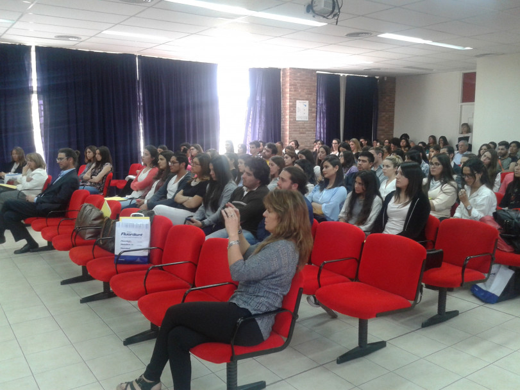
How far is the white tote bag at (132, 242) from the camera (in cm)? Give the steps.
Endpoints: (132, 216), (132, 264)
Physical size ≈ 37.4 cm
Apparent size = 264 - 216 = 48 px
Focal length ≈ 440 px
Distance from the camera = focal length * physical size / apparent size = 440 * 37.4 / 48 = 342.8 cm
